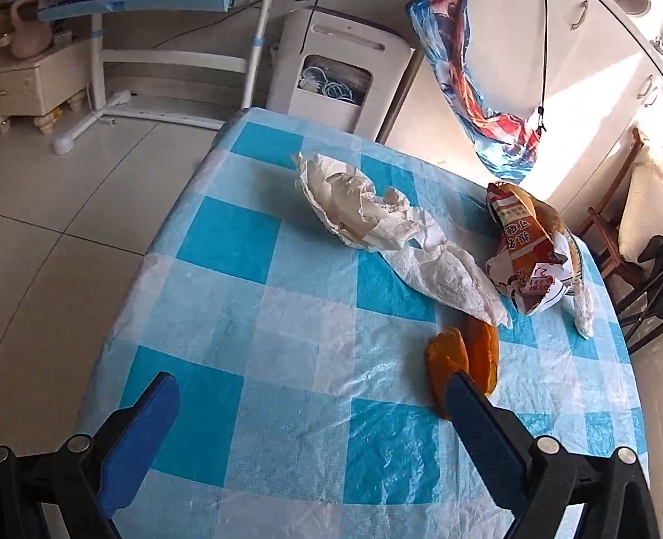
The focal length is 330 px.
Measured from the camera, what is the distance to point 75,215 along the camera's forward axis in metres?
0.65

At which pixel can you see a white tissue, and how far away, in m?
[451,276], 0.217 m

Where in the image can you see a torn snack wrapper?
(526, 250)

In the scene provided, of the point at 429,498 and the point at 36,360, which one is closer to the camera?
the point at 429,498

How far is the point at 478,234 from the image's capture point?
0.29 m

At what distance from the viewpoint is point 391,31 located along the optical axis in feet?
2.44

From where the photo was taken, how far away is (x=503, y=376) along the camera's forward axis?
200mm

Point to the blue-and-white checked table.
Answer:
(301, 432)

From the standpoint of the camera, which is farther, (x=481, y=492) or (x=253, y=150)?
(x=253, y=150)

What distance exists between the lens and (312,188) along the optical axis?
21.2 centimetres

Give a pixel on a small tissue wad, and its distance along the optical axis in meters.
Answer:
[582, 309], 0.243 meters

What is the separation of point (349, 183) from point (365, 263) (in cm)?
5.4

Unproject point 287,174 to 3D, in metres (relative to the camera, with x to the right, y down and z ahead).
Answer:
(-0.034, -0.075, 0.251)

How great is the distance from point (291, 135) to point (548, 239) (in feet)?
0.81

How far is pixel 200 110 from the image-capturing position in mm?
1047

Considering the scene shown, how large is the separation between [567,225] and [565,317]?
1.18 m

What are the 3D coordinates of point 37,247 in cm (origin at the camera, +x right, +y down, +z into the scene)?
(-71.2, -6.3, 56.1)

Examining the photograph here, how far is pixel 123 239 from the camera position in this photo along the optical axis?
0.66 metres

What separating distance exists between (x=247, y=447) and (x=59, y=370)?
58.3 cm

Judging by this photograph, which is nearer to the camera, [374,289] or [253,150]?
[374,289]

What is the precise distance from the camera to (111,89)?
3.263 feet
